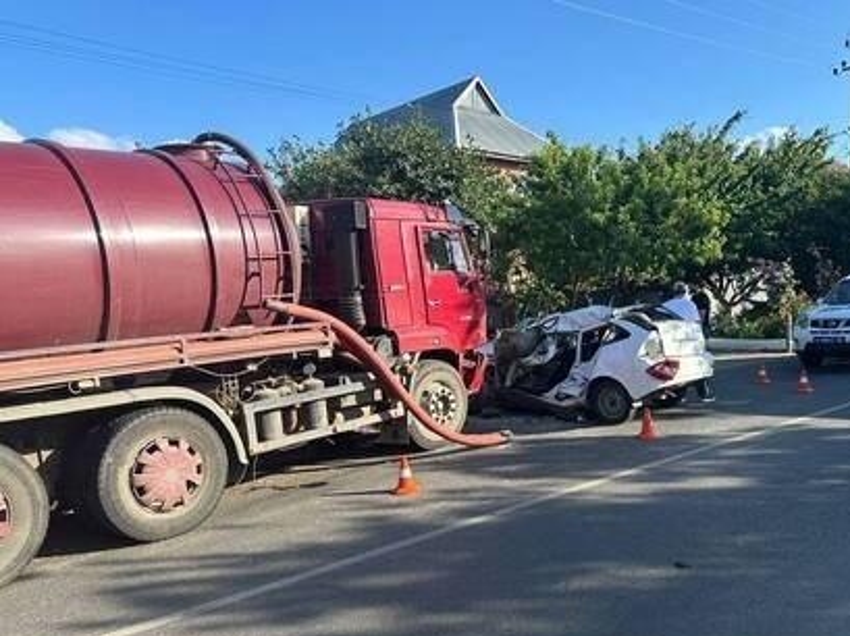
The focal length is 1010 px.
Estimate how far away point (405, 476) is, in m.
8.703
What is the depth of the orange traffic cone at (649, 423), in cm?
1119.5
